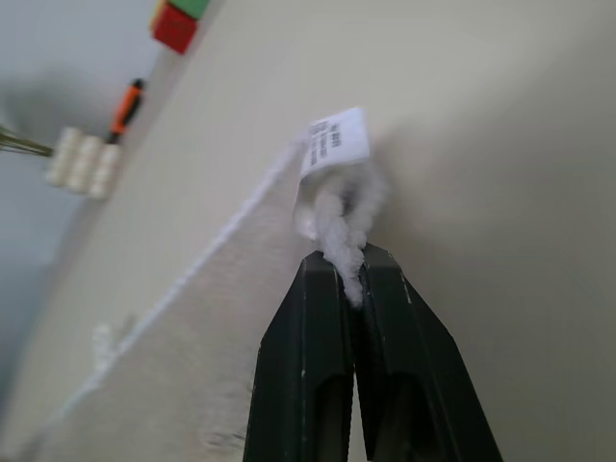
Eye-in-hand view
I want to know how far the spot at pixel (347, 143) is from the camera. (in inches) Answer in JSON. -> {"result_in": 4.1}
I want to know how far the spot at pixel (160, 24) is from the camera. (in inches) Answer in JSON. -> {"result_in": 16.7}
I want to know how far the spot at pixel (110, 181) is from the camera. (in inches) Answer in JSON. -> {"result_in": 21.7}
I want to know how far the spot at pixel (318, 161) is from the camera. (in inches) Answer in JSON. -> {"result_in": 4.1}
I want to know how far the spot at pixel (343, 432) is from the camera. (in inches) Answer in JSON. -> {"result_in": 2.4}
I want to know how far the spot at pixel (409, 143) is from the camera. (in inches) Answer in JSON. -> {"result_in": 4.7}
